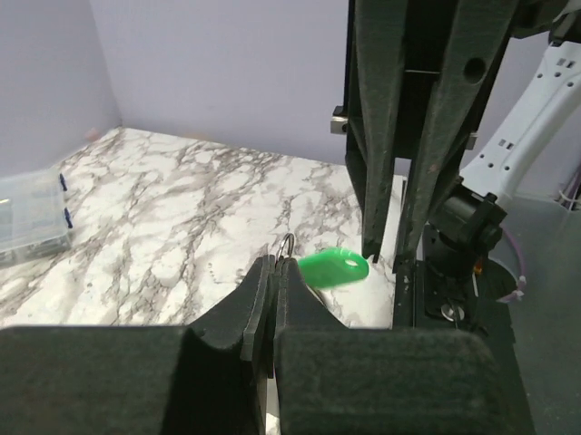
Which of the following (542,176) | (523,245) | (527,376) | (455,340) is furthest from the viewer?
(542,176)

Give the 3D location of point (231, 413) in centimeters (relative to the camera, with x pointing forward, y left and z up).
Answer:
(6.2, 1.1, -3.4)

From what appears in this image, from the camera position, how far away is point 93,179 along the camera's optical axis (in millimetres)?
700

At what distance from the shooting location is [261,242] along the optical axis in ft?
1.90

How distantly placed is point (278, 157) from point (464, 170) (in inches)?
17.24

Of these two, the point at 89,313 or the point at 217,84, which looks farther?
the point at 217,84

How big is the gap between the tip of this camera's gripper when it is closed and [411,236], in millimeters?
56

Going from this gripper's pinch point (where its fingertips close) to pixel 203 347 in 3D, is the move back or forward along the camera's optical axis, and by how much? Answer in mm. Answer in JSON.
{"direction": "back", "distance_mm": 108}

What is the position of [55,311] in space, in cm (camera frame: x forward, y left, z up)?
(45.8, 31.0, -11.6)

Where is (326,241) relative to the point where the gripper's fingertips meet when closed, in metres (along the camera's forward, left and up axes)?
(0.441, -0.061, -0.013)

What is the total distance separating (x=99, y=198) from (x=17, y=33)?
1.047ft

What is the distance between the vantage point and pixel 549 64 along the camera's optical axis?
0.41m

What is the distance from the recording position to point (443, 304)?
488 millimetres

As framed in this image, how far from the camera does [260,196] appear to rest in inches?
26.87

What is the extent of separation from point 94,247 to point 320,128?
0.51 metres

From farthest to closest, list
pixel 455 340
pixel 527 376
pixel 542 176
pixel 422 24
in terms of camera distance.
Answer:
pixel 542 176 → pixel 527 376 → pixel 422 24 → pixel 455 340

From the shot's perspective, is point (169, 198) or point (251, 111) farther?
point (251, 111)

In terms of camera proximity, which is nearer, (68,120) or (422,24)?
(422,24)

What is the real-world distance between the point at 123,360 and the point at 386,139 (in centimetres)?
13.2

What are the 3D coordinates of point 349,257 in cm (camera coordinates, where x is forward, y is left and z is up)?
(14.9, -2.3, -1.5)

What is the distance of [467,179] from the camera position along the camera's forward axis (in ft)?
1.49

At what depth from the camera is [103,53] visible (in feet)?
2.67

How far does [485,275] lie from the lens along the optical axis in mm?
545

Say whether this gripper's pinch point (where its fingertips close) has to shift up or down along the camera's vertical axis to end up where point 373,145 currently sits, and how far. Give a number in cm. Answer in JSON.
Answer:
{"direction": "up", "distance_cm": 5.0}

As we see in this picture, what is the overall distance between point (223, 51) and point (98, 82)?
1.035ft

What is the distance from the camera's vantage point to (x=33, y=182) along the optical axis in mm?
618

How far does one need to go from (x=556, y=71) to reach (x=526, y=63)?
10.29 inches
